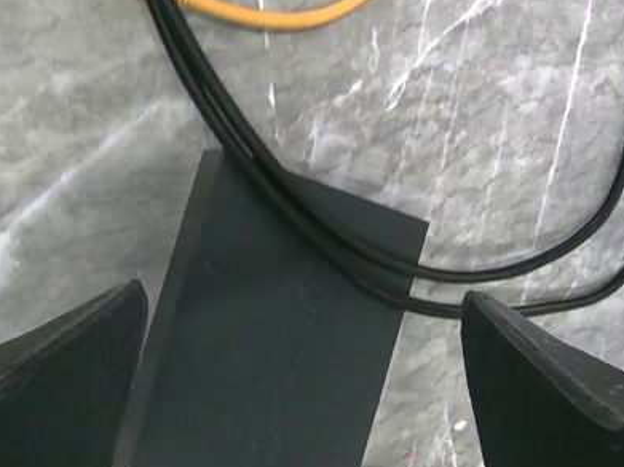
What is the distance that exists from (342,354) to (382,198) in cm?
7.7

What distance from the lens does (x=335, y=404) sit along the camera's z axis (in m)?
0.261

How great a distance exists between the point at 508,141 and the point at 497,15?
6.4cm

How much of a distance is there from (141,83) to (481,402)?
0.571 ft

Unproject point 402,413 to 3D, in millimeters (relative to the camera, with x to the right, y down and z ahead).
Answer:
(45, 89, 309)

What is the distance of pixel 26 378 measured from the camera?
9.3cm

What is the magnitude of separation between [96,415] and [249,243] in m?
0.120

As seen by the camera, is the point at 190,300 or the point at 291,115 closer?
the point at 190,300

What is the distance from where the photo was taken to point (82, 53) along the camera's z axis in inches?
8.96

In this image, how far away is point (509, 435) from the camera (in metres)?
0.108

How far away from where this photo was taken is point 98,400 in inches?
4.82

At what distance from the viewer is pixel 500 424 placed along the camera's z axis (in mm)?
114

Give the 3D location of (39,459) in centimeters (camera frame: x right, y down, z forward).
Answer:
(-4.3, 3.5, 9.8)

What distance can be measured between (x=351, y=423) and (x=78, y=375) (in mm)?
173

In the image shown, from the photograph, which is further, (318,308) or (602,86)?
(602,86)

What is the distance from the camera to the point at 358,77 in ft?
0.919

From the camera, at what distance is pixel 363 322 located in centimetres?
26.3

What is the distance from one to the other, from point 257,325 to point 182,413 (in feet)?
0.138

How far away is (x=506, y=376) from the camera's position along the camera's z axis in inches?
4.34

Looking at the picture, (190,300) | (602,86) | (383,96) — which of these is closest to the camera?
(190,300)

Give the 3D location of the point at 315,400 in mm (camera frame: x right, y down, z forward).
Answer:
(1, 68, 256)

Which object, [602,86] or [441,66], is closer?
[441,66]

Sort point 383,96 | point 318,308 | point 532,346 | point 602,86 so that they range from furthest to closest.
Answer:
point 602,86, point 383,96, point 318,308, point 532,346
